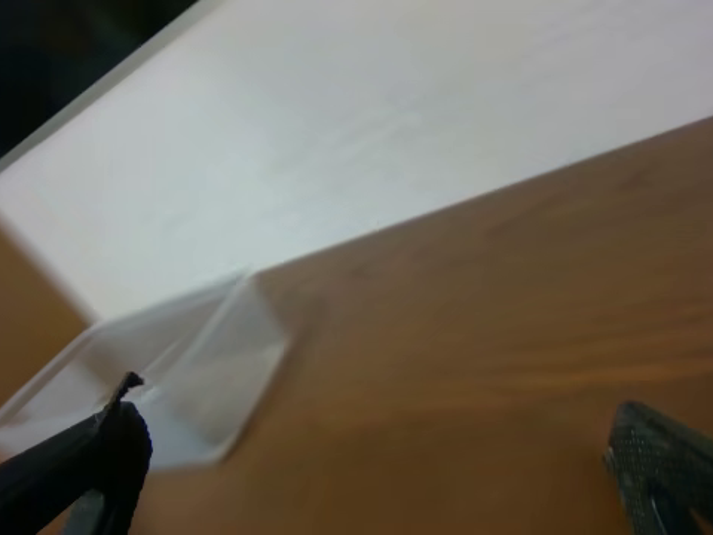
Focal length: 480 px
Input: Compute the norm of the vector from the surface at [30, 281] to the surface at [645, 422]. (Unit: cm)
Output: around 115.7 cm
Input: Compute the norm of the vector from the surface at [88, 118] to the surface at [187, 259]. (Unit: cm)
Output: around 25.8 cm
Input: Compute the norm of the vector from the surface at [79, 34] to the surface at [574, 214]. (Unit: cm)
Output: around 74.4 cm
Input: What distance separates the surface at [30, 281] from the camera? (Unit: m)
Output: around 0.996 m
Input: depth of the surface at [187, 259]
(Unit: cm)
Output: around 82.8 cm
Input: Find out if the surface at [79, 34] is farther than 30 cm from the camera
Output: yes
